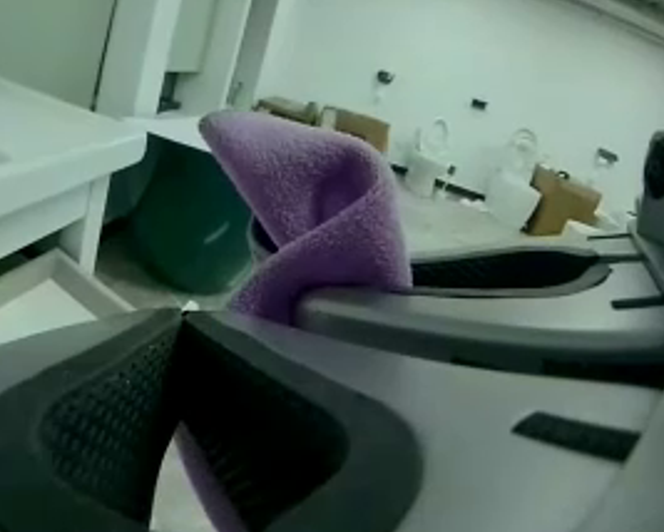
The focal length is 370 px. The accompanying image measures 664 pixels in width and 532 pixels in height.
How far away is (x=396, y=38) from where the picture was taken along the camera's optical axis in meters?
3.721

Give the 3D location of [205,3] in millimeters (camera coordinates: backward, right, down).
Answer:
(-1693, -632, -1469)

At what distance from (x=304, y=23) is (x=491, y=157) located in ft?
8.478

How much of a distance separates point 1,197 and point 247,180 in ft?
0.988

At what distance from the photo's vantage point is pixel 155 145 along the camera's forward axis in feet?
3.285

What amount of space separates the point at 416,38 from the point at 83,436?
14.724 feet

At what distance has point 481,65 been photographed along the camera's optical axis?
387.2 centimetres

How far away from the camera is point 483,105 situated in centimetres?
407.7

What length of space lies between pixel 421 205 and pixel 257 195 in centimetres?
369.6

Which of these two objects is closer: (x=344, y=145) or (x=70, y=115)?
(x=344, y=145)

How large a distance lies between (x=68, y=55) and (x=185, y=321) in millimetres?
1372

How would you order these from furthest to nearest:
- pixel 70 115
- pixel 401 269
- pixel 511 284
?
pixel 70 115, pixel 511 284, pixel 401 269

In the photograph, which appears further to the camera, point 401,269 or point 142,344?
point 401,269

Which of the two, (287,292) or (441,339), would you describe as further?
(287,292)

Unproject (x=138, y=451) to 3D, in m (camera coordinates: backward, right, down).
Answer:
(-0.090, -0.044, 0.051)

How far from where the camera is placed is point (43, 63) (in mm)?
828

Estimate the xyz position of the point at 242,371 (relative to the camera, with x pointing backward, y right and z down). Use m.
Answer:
(-0.089, -0.019, 0.025)

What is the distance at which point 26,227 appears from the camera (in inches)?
14.23

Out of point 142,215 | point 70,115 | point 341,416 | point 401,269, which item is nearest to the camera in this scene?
point 341,416

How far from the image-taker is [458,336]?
0.302 feet

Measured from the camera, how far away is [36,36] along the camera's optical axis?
73.3 cm

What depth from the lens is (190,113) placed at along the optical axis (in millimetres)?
2157

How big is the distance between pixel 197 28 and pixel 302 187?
2185mm
